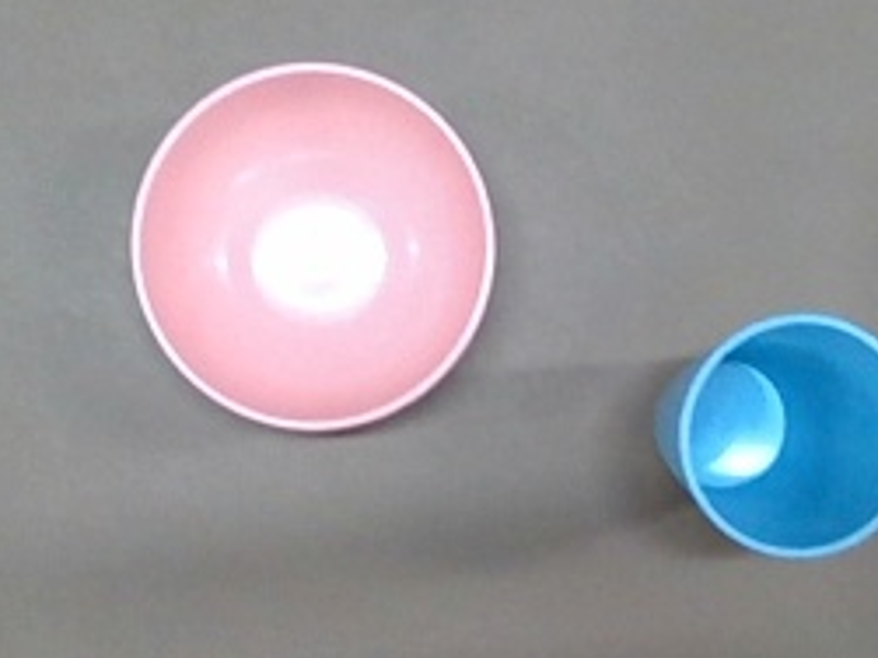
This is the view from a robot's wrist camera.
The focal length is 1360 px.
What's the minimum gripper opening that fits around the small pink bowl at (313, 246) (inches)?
My estimate is 5.3in.
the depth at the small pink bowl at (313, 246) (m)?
Looks like 0.547m.
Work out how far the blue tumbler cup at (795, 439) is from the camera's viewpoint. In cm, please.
The blue tumbler cup at (795, 439) sits about 55.3cm away.
